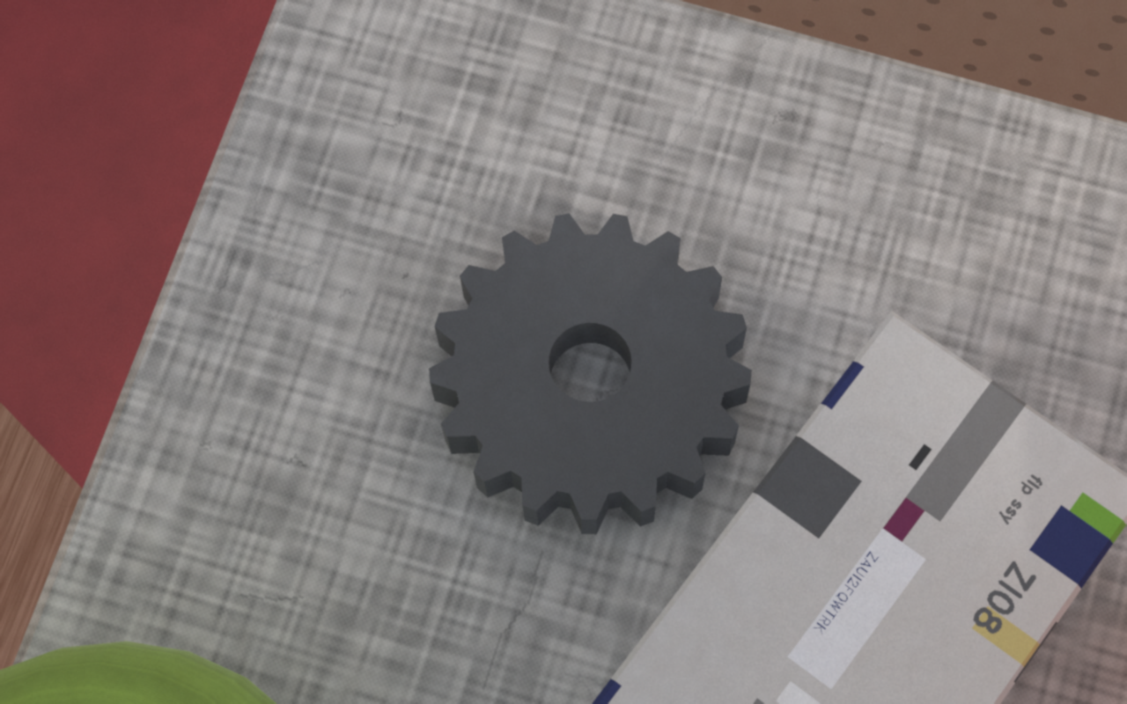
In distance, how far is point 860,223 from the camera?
346 mm

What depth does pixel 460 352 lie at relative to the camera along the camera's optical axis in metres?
0.329

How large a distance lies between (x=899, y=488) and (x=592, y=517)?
52 millimetres

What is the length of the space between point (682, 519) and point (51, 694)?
0.349 feet

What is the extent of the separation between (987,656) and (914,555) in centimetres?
1.7

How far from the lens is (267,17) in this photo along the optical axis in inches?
50.24

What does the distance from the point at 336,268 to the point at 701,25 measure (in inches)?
2.96

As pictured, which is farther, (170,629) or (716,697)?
(170,629)

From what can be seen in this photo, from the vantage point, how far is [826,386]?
1.106 feet

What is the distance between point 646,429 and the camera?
0.325m

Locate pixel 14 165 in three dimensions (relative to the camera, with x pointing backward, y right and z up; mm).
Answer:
(-1248, -328, 112)

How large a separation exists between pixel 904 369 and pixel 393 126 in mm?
103

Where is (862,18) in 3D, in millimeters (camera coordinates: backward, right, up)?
(-670, 96, 107)

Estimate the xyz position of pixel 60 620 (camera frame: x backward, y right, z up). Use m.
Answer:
(-0.328, -0.079, -0.042)

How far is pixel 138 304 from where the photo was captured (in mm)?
1220

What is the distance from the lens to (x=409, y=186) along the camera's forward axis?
0.349m

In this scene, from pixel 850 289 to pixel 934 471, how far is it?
57mm

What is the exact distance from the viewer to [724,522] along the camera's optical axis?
0.331 m

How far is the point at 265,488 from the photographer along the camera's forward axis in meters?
0.334

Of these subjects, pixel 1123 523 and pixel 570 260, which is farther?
pixel 570 260
